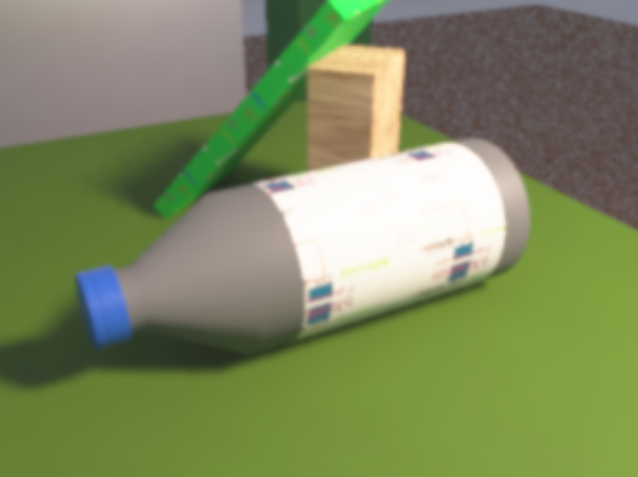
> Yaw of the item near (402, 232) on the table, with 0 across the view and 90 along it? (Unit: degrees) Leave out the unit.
29
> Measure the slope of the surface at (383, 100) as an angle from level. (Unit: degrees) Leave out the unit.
90
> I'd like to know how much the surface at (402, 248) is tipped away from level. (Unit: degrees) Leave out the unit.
72
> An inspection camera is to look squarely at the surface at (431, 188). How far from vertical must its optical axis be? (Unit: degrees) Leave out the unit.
35
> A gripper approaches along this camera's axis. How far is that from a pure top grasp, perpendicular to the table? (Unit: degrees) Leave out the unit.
62
